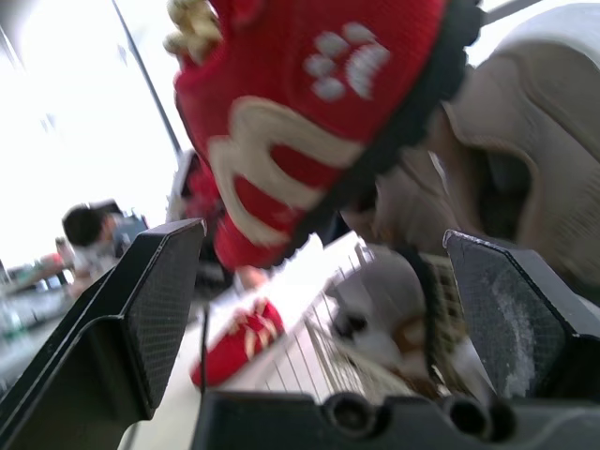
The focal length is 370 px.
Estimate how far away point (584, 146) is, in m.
0.16
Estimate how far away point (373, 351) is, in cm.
24.6
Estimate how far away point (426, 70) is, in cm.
10.6
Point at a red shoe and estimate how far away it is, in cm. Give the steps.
Position in the image: (255, 330)
Edge pixels: (228, 331), (250, 359)
Size in pixels = √((250 - 228)² + (359 - 331)²) = 36 px
Actual size ≈ 5.3 cm
Depth = focal length × actual size / size in pixels = 370 × 5.3 / 36 = 54.5 cm
